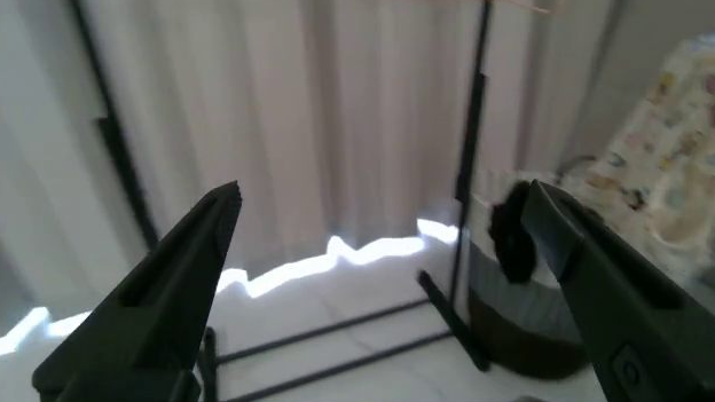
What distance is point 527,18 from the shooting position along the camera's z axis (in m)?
1.257

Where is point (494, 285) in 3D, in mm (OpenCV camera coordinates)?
(335, 208, 913)

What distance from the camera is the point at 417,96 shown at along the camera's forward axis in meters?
1.230

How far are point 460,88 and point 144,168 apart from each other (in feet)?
3.389

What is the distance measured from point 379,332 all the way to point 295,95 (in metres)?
0.759

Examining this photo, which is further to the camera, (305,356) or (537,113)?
(537,113)

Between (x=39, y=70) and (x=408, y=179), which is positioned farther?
(x=408, y=179)

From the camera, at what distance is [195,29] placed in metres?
0.948

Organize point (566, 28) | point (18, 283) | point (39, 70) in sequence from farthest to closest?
1. point (566, 28)
2. point (18, 283)
3. point (39, 70)

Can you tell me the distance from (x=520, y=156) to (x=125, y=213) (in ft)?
4.713

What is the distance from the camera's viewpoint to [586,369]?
965 mm

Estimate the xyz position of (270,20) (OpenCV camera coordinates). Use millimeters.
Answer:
(-233, -489, 1001)

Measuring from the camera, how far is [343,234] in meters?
1.413

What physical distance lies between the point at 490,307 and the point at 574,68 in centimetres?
103.8

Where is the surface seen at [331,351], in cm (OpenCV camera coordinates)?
(-7.5, 43.6, 107.7)

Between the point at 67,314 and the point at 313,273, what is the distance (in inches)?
30.75

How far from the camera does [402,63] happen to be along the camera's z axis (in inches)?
45.98

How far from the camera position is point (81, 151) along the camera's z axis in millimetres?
953

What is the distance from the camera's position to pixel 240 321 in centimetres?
116.6

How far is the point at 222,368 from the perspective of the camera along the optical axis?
3.366ft

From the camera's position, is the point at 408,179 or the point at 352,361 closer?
the point at 352,361

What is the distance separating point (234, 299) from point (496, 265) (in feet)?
2.766

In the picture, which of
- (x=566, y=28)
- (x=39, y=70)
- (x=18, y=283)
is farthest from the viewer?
(x=566, y=28)
